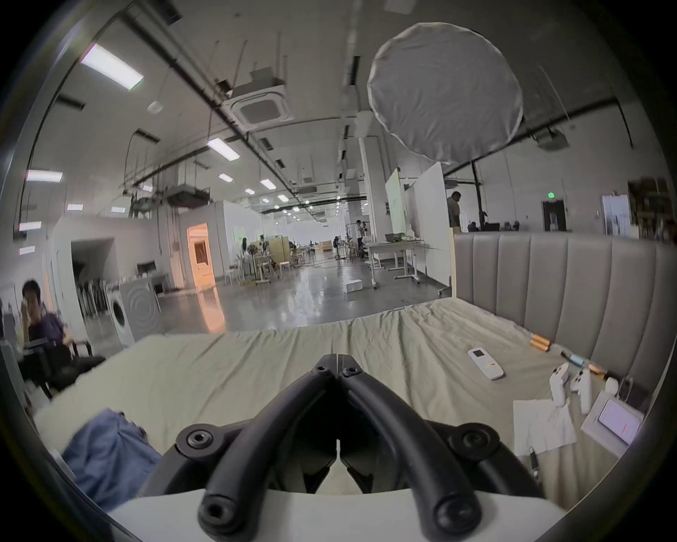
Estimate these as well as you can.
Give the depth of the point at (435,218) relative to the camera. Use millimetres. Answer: I'd estimate 2676 mm.
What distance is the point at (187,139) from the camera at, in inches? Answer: I'd estimate 137.6 in.
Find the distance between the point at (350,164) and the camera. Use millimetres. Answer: About 6790 mm.
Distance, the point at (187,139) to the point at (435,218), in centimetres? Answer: Approximately 608.4 cm.
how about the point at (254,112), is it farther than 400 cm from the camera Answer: No
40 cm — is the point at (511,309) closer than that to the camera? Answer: No
